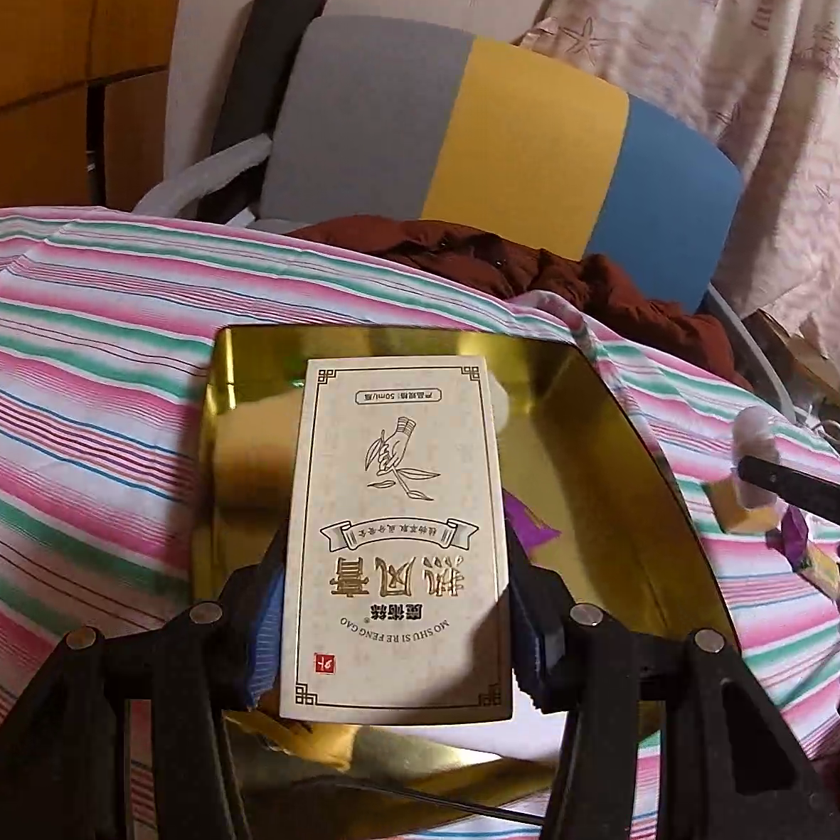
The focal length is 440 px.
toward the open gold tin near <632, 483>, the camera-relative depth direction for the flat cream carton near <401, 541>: farther
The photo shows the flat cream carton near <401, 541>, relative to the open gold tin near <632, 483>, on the left.
